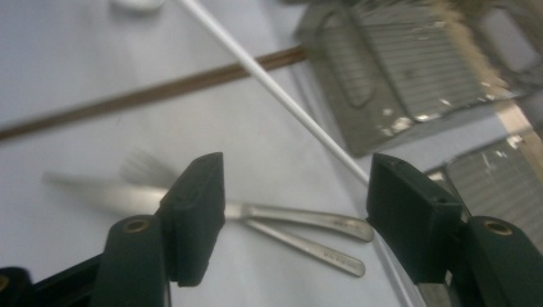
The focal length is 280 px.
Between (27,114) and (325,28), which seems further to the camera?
(325,28)

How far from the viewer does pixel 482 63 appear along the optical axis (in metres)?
0.361

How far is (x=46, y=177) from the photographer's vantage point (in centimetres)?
17.9

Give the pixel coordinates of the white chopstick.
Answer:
[269,83]

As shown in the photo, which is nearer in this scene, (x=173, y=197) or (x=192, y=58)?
(x=173, y=197)

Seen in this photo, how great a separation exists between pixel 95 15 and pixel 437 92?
0.359 meters

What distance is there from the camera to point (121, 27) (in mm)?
235

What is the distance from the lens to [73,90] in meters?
0.204

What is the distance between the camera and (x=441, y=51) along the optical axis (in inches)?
14.14

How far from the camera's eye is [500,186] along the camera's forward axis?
30.3cm

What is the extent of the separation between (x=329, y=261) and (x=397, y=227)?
0.143 metres

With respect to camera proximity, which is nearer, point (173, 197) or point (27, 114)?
point (173, 197)

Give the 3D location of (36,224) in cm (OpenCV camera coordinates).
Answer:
(-14.3, 4.3, 16.8)

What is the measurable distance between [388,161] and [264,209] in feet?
0.416

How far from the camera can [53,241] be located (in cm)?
16.8

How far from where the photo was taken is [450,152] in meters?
0.298

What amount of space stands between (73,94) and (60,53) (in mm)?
38

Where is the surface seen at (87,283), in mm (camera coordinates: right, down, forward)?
(-41, 29, 61)
